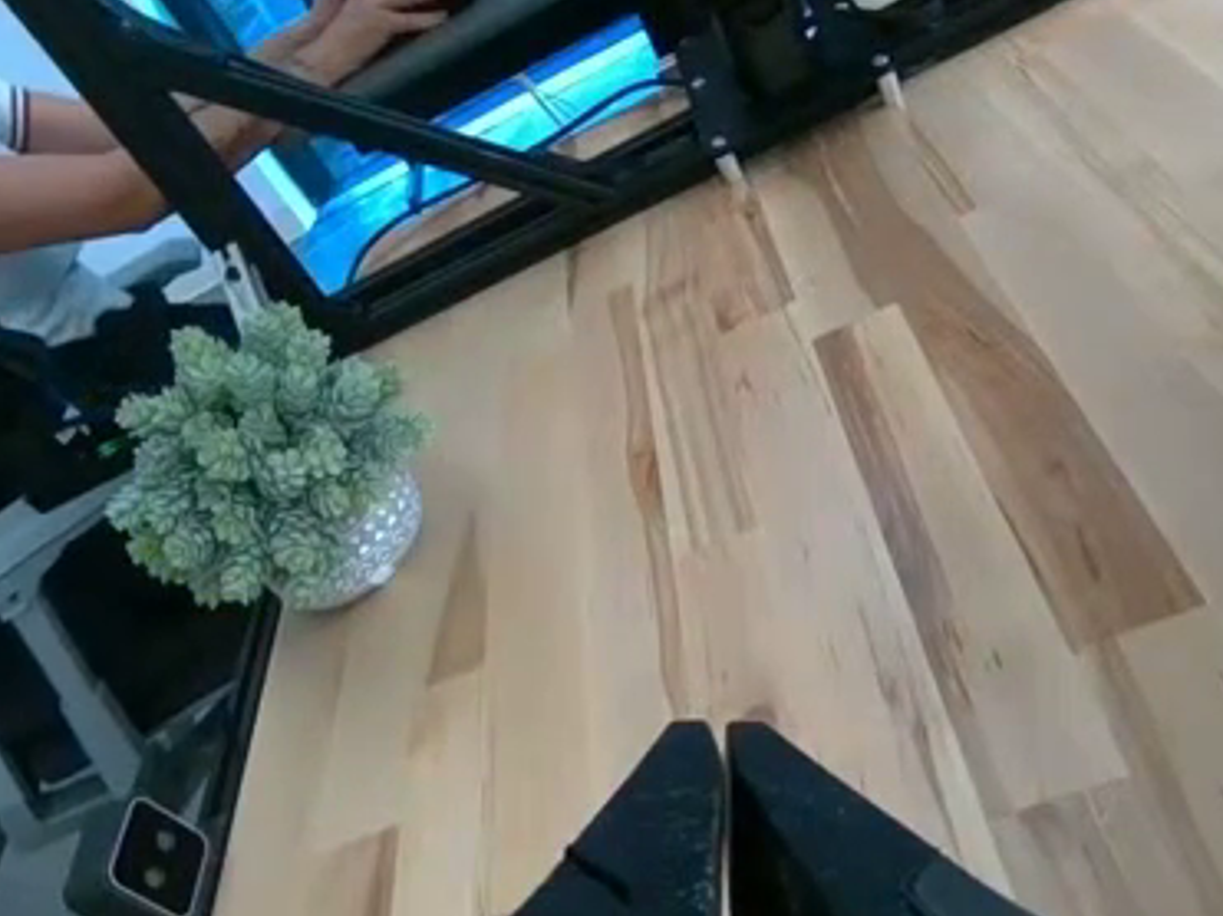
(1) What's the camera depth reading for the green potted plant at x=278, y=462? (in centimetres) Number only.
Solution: 46.0
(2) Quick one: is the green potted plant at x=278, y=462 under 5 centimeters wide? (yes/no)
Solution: No.
